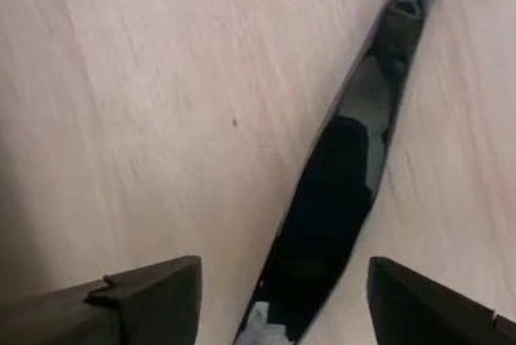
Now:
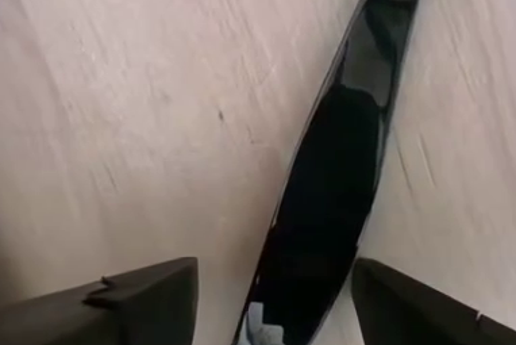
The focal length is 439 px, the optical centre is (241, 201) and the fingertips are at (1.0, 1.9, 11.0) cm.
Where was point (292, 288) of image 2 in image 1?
[292, 286]
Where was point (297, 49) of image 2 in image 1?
[304, 69]
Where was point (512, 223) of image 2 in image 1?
[481, 234]
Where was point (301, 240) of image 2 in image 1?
[303, 242]
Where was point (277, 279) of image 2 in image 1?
[280, 279]
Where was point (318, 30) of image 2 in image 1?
[323, 55]
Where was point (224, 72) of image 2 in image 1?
[240, 85]
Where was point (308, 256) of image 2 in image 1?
[305, 253]
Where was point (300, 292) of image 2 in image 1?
[299, 289]
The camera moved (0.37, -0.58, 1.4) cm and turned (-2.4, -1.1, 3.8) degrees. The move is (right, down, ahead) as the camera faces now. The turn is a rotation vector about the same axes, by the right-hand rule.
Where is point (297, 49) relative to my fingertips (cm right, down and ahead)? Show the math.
Match in image 1: (304, 69)
Lens distortion: small
Corrected for the turn = (304, 69) rotated by (2.4, 1.1, -3.8) degrees = (304, 44)
Disparity in x = 304 - 297 = 7 px, too small to triangulate
Depth ≈ 9.6 cm
Right of the camera = (x - centre x) × depth / focal length = (297 - 241) × 9.6 / 439 = 1.2 cm
Down from the camera = (y - centre y) × depth / focal length = (49 - 201) × 9.6 / 439 = -3.3 cm
From the fingertips = (right, down, depth) - fingertips = (1.2, -3.3, 9.6) - (1.0, 1.9, 11.0) = (0.2, -5.2, -1.4) cm
Is that point where the fingertips would close? no
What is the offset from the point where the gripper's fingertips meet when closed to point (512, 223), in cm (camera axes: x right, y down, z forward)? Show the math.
Match in image 1: (481, 234)
Lens distortion: small
Corrected for the turn = (481, 234) rotated by (2.4, 1.1, -3.8) degrees = (493, 199)
Disparity in y = 199 - 223 = -24 px
Pixels from centre = 199 - 201 = -2 px
Depth = (focal length × move down - pixels from centre × move ahead) / disparity = (439 × (-0.58) - (-2) × 1.4) / (-24) = (-254.62 - (-2.8)) / (-24) = -251.82 / (-24) = 10.5 cm
Right of the camera = (x - centre x) × depth / focal length = (512 - 241) × 10.5 / 439 = 6.5 cm
Down from the camera = (y - centre y) × depth / focal length = (223 - 201) × 10.5 / 439 = 0.5 cm
From the fingertips = (right, down, depth) - fingertips = (6.5, 0.5, 10.5) - (1.0, 1.9, 11.0) = (5.5, -1.4, -0.5) cm
Is that point where the fingertips would close? no
